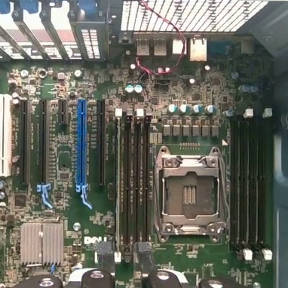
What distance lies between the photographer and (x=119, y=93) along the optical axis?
32.3 cm

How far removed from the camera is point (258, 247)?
331 millimetres

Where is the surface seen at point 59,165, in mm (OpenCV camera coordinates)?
(-91, 23, 316)

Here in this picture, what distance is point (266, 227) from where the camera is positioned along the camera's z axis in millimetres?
339

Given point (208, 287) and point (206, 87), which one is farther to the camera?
point (206, 87)

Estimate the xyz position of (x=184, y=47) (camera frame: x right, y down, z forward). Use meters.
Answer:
(0.040, -0.096, 0.299)

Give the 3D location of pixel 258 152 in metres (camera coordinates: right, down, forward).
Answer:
(0.123, 0.009, 0.339)

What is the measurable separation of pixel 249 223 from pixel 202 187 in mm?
64

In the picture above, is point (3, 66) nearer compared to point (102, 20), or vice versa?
point (102, 20)

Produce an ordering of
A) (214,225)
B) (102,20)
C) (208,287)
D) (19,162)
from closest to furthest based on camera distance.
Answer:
(208,287), (102,20), (19,162), (214,225)

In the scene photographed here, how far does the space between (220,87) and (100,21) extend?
0.562 ft

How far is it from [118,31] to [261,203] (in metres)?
0.236

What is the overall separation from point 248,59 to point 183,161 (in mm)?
135

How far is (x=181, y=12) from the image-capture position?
0.247 meters

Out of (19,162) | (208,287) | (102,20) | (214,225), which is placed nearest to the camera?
(208,287)

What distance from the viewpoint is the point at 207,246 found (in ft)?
1.096

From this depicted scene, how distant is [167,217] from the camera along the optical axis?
0.323 meters

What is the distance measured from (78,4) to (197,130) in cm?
18.1

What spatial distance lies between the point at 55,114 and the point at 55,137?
2.5cm

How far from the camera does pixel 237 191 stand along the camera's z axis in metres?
0.334

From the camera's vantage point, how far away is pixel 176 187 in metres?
0.328

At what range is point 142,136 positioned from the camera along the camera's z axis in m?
0.324

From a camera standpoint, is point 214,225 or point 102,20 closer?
point 102,20
